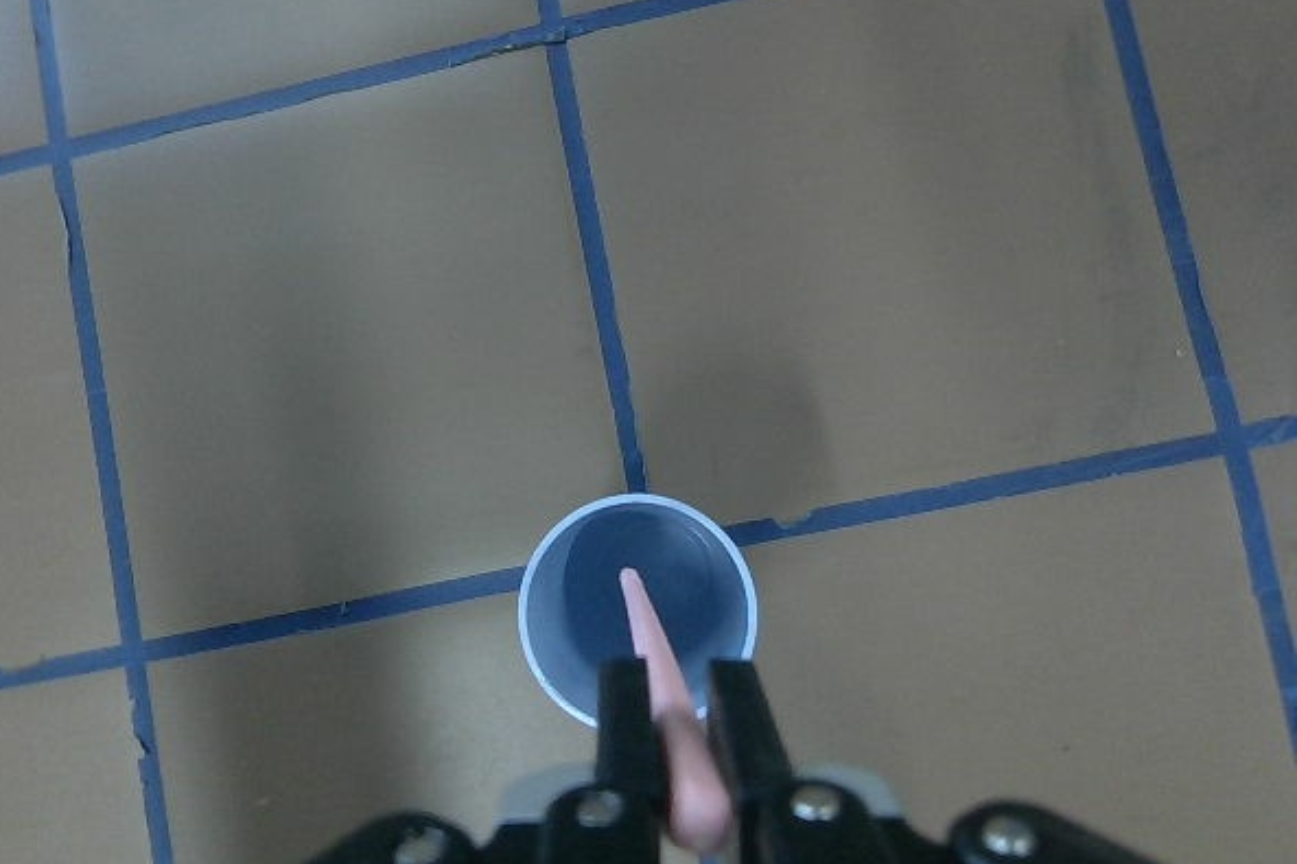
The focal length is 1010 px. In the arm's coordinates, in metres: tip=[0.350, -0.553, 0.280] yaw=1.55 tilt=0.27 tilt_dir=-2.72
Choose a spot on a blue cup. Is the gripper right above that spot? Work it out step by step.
Blue cup: at (692, 565)
Going straight down, the gripper lands at: (678, 729)
Offset right in the picture ≈ -0.006 m
Offset up in the picture ≈ 0.011 m
Picture right, in the arm's axes = (cos(yaw), sin(yaw)) = (cos(1.55), sin(1.55)) = (0.021, 1.000)
Picture up, in the arm's axes = (-sin(yaw), cos(yaw)) = (-1.000, 0.021)
Move = offset right × picture right + offset up × picture up = -0.006 × (0.021, 1.000) + 0.011 × (-1.000, 0.021) = (-0.011, -0.006) m
Goal = tip + move = (0.350, -0.553) + (-0.011, -0.006) = (0.339, -0.559) m
Distance to move = √((-0.011)² + (-0.006)²) = 0.013 m
Lined up (within 0.02 m)? 0.013 < 0.02, so yes
